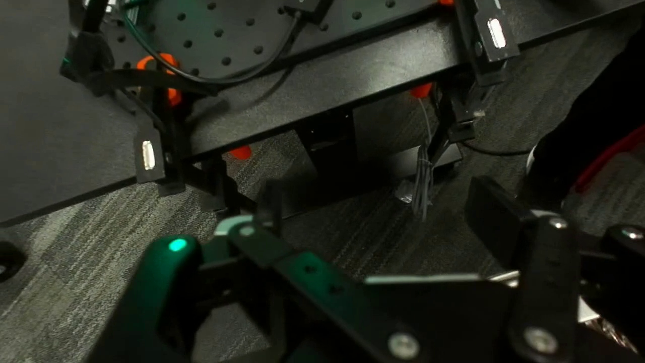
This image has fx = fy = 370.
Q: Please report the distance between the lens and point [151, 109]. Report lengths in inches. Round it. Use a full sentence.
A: Point [151, 109] appears at a camera distance of 15in.
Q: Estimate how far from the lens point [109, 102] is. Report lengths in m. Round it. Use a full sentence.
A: From where the picture was taken, point [109, 102] is about 0.43m away.
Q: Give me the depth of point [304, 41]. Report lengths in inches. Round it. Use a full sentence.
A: The distance from the camera to point [304, 41] is 15in.
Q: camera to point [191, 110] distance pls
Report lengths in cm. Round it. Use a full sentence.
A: The range from the camera to point [191, 110] is 41cm.
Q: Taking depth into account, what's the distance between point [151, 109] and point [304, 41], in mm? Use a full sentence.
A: As the crow flies, point [151, 109] to point [304, 41] is 173mm.
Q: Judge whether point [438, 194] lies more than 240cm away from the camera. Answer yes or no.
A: no
